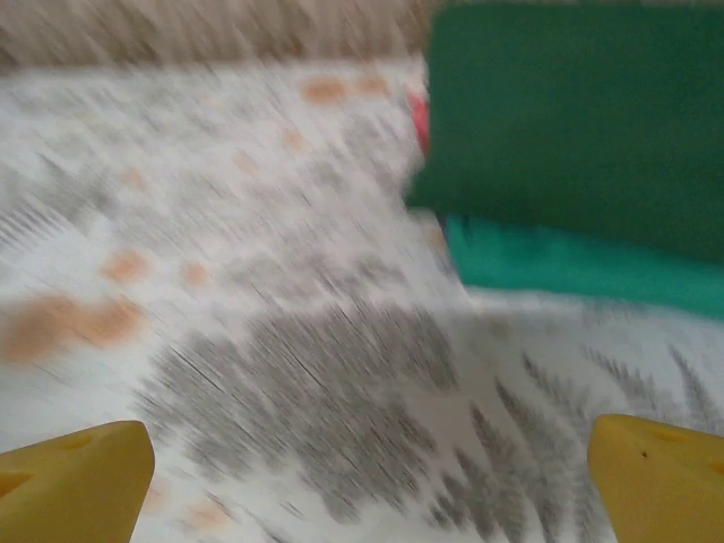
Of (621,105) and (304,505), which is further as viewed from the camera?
(621,105)

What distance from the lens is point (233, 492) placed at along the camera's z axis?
7.34 inches

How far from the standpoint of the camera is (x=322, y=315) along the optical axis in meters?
0.237

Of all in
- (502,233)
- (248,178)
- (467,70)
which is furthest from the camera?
(248,178)

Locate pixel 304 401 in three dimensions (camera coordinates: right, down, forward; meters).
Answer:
(-0.029, 0.062, 0.209)

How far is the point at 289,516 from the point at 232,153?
0.799ft

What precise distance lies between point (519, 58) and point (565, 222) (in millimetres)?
105

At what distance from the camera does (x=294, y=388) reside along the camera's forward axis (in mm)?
213

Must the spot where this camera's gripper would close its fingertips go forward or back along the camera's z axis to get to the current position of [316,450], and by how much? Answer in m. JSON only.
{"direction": "forward", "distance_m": 0.102}

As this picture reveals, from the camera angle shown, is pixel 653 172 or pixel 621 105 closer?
pixel 653 172

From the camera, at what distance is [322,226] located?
0.901 feet

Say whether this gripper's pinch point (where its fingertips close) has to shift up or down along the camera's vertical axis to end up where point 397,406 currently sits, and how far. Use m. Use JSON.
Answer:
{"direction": "down", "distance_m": 0.028}

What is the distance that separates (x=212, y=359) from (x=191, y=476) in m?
0.056

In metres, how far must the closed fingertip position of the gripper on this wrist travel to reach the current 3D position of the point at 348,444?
0.112

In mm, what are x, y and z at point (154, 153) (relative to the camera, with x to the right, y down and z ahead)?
(-157, -88, 326)

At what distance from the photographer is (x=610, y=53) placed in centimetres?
23.6

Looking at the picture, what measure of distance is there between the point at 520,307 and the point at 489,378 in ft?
0.149

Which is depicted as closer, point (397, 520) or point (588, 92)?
point (397, 520)

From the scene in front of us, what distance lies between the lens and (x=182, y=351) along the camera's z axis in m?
0.228

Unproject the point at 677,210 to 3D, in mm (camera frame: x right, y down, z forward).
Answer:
(127, -24, 177)

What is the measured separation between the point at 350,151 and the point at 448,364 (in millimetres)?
174

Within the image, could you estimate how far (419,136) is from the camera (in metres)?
0.319

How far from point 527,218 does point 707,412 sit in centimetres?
12.1

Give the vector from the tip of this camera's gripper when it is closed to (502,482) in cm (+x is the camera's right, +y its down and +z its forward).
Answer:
(5.7, 5.3, 9.1)

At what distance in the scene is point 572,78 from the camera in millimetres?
225

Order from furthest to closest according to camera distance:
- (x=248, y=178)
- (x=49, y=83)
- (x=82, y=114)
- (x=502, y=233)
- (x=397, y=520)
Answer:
(x=49, y=83), (x=82, y=114), (x=248, y=178), (x=502, y=233), (x=397, y=520)

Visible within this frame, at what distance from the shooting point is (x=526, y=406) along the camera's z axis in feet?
0.665
